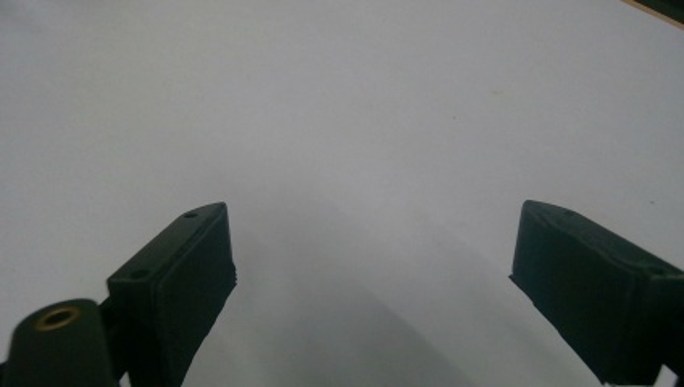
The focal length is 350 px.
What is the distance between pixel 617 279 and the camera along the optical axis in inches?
2.51

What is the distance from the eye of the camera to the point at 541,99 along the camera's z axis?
22.2 cm

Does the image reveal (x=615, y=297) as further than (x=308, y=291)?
No

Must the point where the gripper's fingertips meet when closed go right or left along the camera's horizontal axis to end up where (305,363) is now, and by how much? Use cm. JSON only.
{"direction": "left", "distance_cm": 2.0}

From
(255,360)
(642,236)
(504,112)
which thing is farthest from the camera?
(504,112)

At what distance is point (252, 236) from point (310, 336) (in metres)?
0.043

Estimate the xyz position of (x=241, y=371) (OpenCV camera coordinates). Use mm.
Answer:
(-31, 56, 109)

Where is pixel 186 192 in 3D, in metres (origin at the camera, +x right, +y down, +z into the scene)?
(-0.062, 0.000, 0.141)

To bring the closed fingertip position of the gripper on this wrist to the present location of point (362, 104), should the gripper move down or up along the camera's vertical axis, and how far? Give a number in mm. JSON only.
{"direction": "up", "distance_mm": 55}

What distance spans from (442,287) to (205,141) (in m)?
0.119

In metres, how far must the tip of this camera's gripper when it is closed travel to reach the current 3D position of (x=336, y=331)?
0.044

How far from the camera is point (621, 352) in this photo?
6.3cm

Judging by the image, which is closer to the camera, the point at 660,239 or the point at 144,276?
the point at 144,276

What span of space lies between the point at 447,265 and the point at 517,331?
0.114 ft

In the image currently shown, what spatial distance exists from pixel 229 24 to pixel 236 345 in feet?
0.593

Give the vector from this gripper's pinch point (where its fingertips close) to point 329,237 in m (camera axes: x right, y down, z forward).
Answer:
(-0.013, 0.011, 0.029)

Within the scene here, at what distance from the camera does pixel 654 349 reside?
6.1cm

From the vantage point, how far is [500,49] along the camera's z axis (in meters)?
0.248

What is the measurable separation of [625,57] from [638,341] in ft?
1.000

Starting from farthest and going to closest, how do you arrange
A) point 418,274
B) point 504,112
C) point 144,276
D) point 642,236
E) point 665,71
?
point 665,71
point 504,112
point 642,236
point 418,274
point 144,276

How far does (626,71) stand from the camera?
0.860 feet

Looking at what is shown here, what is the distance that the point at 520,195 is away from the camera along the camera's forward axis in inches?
6.76

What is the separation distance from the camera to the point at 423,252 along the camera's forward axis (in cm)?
14.5

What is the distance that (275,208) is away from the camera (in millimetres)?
144

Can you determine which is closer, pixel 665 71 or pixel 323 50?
pixel 323 50

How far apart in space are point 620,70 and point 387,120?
0.684 ft

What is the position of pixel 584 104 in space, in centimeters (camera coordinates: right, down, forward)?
(15.9, -5.8, 22.8)
